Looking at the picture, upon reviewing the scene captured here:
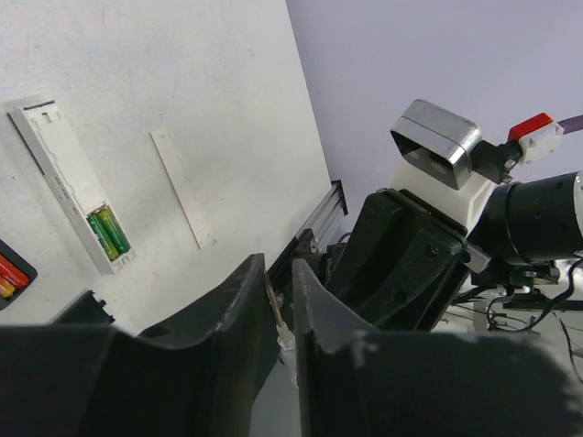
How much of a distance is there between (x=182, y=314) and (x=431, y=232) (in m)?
0.158

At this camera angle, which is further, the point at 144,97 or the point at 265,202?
the point at 265,202

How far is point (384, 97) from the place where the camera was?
0.735 meters

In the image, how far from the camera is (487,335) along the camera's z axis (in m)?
0.034

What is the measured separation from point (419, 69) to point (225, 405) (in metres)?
0.739

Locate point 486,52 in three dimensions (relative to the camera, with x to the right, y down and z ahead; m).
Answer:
(0.341, -0.290, 0.629)

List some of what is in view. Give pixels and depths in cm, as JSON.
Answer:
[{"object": "open white remote", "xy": [62, 173], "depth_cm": 28.2}, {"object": "long white cover strip", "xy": [181, 187], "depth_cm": 42.3}]

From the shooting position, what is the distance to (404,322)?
0.771ft

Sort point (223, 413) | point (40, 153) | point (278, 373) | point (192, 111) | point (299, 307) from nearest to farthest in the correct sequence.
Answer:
point (223, 413), point (299, 307), point (40, 153), point (192, 111), point (278, 373)

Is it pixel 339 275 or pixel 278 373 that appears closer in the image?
pixel 339 275

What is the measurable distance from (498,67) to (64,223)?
2.303ft

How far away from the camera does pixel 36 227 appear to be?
0.283 metres

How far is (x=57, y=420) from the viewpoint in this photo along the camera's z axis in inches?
1.13

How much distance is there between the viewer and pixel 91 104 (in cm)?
33.0

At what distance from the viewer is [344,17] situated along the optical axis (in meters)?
0.692

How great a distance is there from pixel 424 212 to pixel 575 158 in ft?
2.030

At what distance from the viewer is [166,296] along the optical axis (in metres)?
0.396

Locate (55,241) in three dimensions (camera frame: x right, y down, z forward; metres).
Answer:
(-0.196, 0.019, 0.296)
